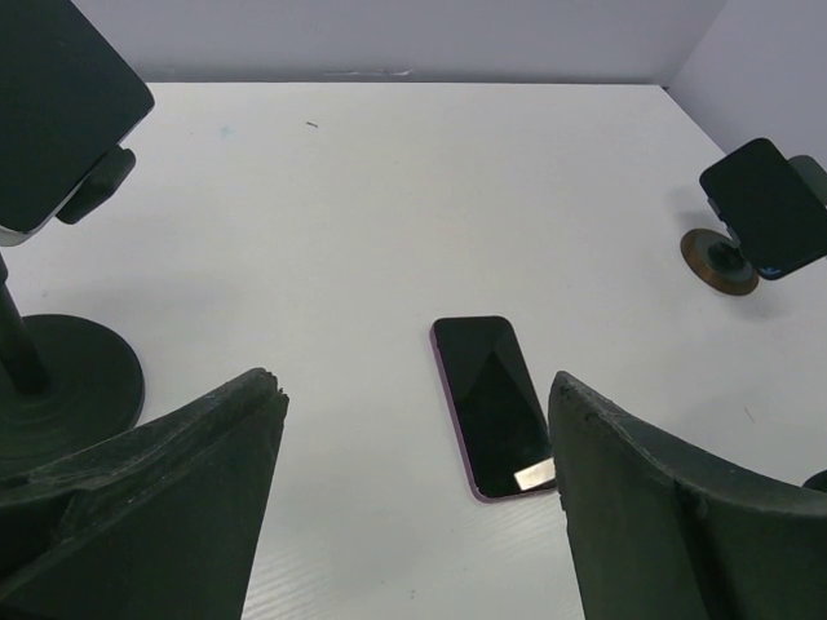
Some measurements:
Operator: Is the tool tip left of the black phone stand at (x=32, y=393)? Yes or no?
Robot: No.
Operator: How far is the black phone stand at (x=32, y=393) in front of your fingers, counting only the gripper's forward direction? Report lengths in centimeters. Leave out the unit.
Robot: 8.3
